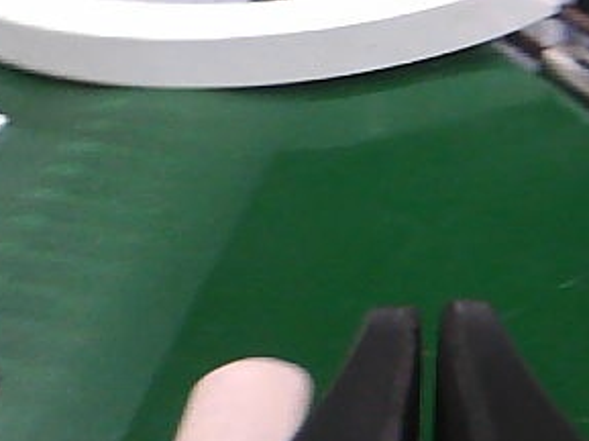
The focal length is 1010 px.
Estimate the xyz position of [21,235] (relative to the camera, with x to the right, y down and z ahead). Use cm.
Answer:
(-12.6, 0.6, 49.7)

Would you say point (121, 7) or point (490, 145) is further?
point (121, 7)

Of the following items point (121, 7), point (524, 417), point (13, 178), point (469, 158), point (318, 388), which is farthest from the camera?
point (121, 7)

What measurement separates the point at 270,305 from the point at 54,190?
148mm

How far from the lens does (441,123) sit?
516 millimetres

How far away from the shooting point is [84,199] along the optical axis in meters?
0.512

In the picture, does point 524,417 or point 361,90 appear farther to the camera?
point 361,90

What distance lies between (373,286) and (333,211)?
56 mm

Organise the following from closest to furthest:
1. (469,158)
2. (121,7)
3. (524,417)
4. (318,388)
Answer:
(524,417)
(318,388)
(469,158)
(121,7)

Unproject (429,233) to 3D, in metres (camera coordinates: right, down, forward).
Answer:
(0.060, 0.006, 0.451)

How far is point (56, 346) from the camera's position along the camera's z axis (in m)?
0.435

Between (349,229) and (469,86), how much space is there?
130mm

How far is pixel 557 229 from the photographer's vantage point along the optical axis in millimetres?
438

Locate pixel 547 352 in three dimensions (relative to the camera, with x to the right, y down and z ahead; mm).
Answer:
(97, 51, 386)

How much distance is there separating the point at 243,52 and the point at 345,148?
0.281ft

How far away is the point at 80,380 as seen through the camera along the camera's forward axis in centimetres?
41.8

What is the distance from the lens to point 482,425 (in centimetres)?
9.0

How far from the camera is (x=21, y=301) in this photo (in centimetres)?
46.1

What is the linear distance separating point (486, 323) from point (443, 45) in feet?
1.522

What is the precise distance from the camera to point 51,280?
46.8 cm

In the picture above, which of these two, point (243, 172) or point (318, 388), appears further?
point (243, 172)

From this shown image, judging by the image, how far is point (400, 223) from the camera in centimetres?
45.9

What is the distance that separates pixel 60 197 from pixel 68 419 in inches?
5.74
